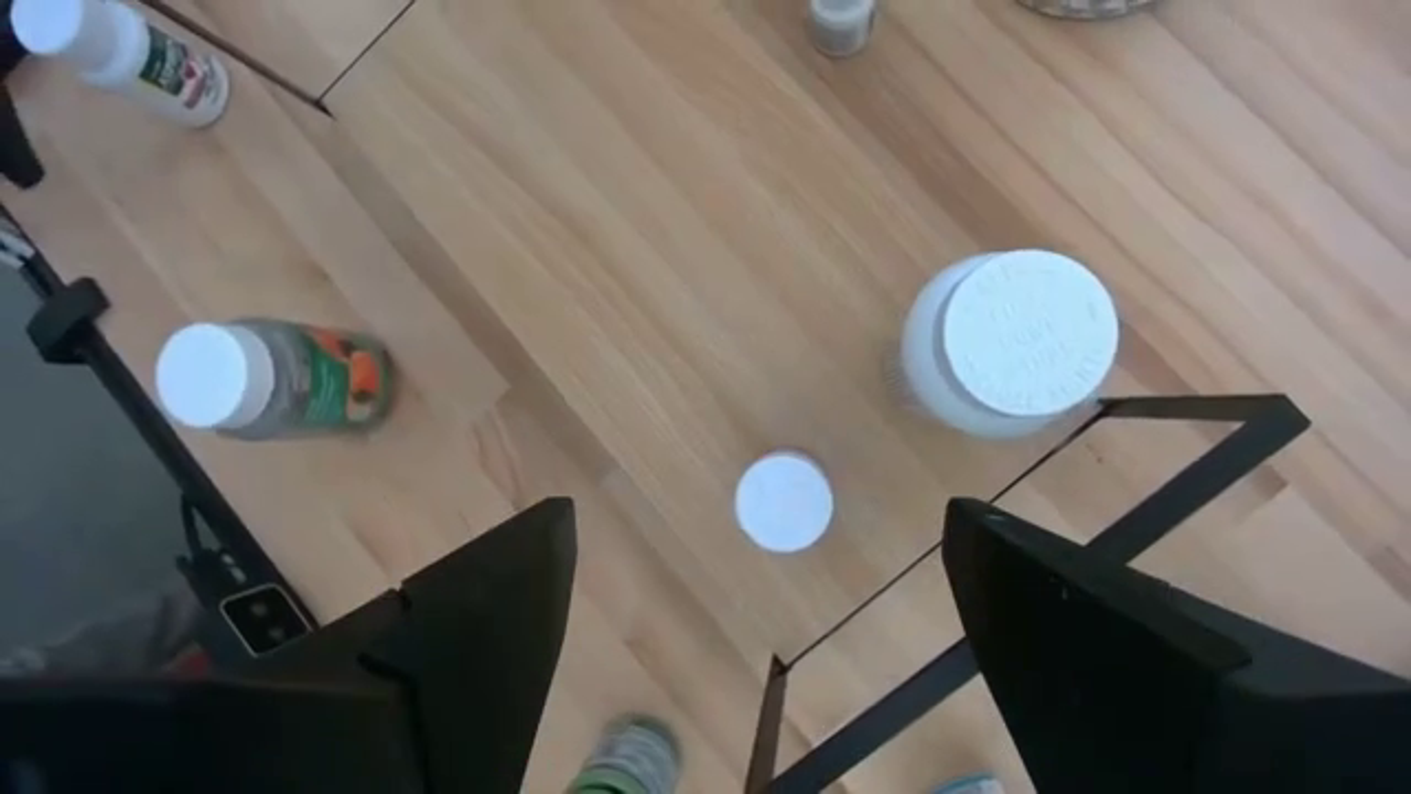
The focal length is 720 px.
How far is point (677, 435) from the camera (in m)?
0.37
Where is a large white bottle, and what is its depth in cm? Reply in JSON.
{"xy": [135, 58], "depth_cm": 40.9}
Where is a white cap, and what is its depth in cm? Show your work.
Position in the image: (212, 362)
Endpoints: (157, 376), (274, 376)
Size in the image = 274 - 157 = 117 px
Real size: about 5.4 cm
Depth = focal length * real size / size in the image = 720 * 5.4 / 117 = 33.2 cm
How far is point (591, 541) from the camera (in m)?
0.42
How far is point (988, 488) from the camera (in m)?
0.34
